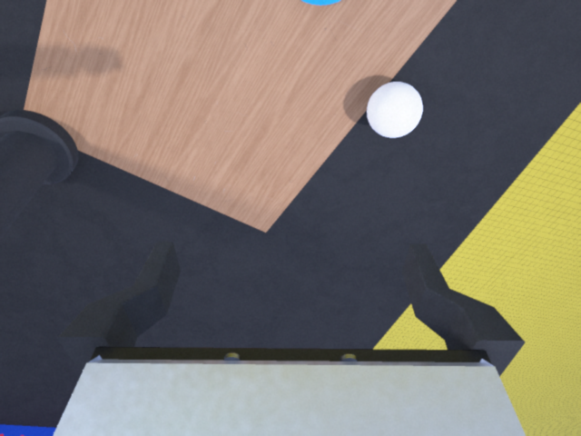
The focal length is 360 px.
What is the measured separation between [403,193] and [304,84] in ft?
0.698

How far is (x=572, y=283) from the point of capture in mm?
2127

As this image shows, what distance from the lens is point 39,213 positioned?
19.84 inches

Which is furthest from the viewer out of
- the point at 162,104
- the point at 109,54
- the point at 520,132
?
the point at 520,132

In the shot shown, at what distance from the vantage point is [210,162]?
0.464m

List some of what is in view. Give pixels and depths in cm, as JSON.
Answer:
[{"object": "ball", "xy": [394, 109], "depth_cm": 37.2}]

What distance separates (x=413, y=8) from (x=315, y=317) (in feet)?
1.730

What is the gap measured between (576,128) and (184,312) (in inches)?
64.50

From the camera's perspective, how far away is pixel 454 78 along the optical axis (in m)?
0.410

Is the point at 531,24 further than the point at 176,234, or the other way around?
the point at 176,234

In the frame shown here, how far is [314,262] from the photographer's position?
59.8 cm

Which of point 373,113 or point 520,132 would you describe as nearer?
point 373,113

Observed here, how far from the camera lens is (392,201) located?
20.53 inches

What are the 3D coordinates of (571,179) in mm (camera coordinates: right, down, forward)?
(1251, -172, 1624)

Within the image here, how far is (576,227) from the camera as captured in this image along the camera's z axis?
71.82 inches

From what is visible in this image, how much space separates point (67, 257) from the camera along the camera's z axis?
1.845 feet

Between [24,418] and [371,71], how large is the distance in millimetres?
1143

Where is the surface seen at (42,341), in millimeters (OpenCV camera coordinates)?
(-480, 238, 706)
